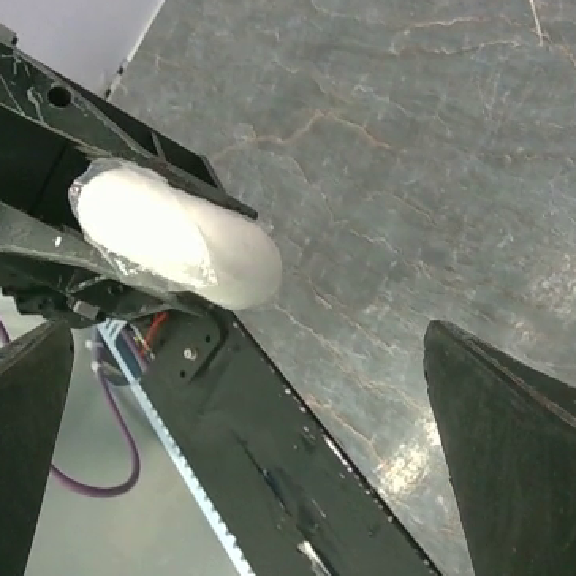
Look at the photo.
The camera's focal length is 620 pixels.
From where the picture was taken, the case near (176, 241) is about 6.6 inches away.
